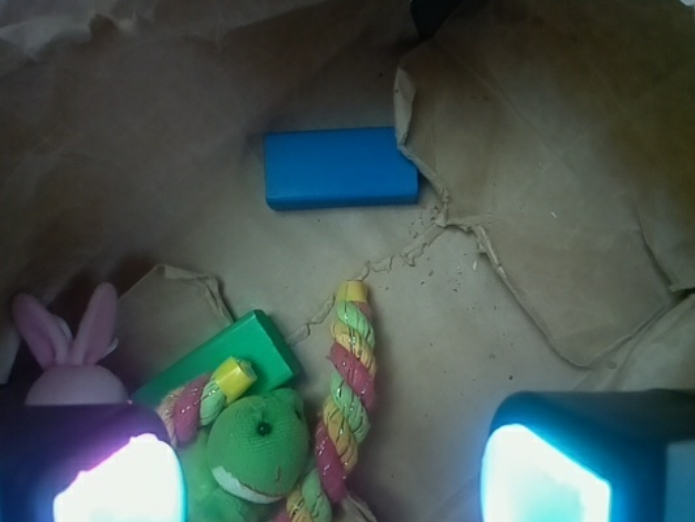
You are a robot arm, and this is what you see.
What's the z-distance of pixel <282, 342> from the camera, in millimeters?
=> 174
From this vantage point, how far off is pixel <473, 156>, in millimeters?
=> 191
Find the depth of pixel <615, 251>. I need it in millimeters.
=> 186
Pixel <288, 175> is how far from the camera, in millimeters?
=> 178
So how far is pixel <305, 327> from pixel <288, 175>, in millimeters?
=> 64
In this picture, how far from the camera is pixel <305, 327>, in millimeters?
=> 184
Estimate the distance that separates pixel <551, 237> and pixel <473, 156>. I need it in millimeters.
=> 48
